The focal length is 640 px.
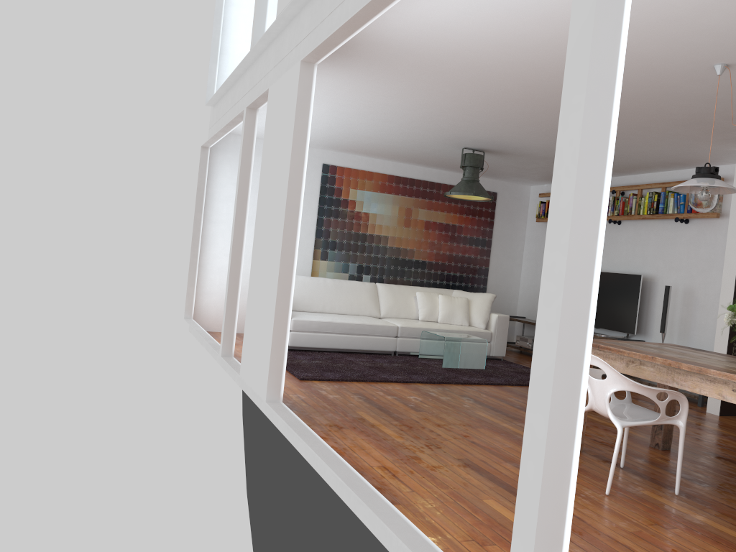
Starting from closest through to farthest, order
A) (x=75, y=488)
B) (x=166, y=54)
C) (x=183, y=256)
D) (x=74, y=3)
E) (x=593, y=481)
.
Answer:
(x=593, y=481), (x=75, y=488), (x=74, y=3), (x=166, y=54), (x=183, y=256)

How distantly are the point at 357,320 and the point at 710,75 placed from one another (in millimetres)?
4381

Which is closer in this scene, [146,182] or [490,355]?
[490,355]

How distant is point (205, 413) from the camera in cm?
876

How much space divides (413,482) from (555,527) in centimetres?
175

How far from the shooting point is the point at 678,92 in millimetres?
4488

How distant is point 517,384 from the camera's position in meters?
6.44

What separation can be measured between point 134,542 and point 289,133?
18.3 ft

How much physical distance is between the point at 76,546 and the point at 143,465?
126 cm

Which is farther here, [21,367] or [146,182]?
[146,182]

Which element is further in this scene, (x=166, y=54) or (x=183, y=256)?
(x=183, y=256)

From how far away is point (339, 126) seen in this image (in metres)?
6.90

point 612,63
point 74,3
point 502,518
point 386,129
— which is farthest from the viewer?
point 74,3

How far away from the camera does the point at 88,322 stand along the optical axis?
27.1 ft

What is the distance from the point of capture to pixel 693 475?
390cm

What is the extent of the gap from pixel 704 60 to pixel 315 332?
15.0 ft

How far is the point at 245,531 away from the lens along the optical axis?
799cm

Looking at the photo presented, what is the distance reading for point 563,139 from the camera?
156 centimetres

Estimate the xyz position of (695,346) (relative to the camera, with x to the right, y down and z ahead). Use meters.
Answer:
(3.54, 0.77, 6.89)

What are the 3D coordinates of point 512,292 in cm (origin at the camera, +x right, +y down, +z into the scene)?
(222, 25, 979)

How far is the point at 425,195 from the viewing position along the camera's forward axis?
358 inches

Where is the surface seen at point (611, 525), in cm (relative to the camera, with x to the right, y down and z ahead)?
(112, 115, 294)

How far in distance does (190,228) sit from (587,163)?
8.45m
